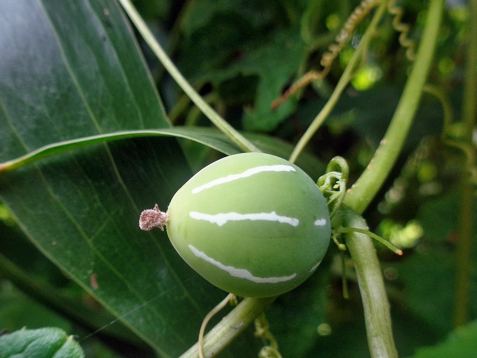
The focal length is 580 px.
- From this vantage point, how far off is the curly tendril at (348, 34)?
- ~4.2 in
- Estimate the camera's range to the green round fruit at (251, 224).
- ~2.8 in
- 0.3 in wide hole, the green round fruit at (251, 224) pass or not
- no
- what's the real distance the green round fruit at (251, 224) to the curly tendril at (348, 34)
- ~2.1 in
